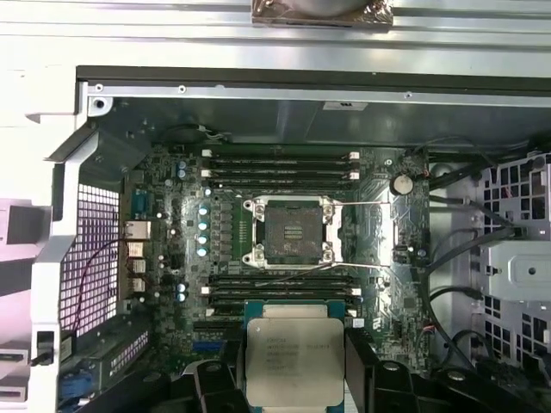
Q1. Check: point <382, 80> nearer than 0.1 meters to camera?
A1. nope

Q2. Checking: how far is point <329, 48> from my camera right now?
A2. 0.383 meters

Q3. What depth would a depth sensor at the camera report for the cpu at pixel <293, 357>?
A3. 0.144 meters

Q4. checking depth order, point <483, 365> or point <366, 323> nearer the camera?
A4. point <483, 365>

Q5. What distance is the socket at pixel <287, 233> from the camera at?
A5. 0.350 meters

